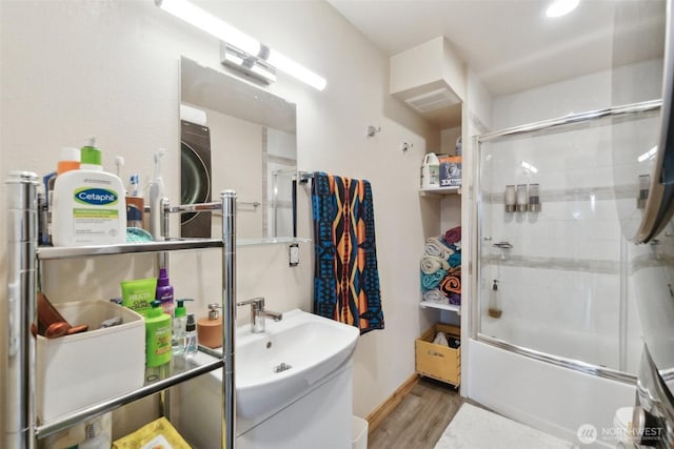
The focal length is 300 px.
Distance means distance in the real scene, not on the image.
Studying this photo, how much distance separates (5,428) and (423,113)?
2.44 metres

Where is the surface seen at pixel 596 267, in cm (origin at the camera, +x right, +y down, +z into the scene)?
(183, 31, 210)

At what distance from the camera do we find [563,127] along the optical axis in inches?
82.8

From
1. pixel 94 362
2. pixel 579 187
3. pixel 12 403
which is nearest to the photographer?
pixel 12 403

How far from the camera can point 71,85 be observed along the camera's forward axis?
74cm

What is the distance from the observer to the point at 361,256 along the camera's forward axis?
155 centimetres

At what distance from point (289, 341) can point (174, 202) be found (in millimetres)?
661

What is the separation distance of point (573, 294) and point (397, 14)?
7.33 feet

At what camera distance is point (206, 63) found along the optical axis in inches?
39.9

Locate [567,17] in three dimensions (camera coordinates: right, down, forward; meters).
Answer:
(1.23, -1.11, 1.59)

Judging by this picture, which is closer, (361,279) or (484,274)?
(361,279)

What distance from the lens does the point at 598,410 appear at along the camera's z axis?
1629 millimetres

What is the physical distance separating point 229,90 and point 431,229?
196cm

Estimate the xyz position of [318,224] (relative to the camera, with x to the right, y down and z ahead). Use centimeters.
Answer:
(-8, 0, 135)

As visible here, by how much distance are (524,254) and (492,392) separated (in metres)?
1.04

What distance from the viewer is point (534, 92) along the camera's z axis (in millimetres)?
2430

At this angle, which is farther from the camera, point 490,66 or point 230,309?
point 490,66

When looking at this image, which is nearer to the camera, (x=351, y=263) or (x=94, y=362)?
(x=94, y=362)

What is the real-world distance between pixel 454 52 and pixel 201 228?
186cm

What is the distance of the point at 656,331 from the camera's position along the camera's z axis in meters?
0.60

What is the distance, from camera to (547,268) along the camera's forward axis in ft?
7.40

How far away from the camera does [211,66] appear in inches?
40.3

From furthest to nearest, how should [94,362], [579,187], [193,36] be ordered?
[579,187], [193,36], [94,362]
